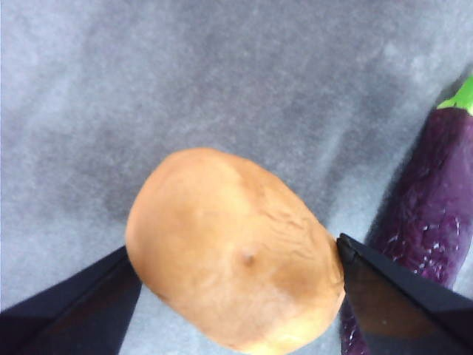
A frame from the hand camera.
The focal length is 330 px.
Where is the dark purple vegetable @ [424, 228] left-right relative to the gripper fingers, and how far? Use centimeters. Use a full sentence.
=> The side-to-side move that centers the gripper on the dark purple vegetable @ [424, 228] is 8.2 centimeters right.
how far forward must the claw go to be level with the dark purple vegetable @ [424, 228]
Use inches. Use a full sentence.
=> The forward distance from the fingertips along the tool axis to the dark purple vegetable @ [424, 228] is 0.8 inches.
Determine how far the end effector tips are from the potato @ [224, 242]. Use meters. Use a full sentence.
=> The distance from the fingertips to the potato @ [224, 242] is 0.036 meters.
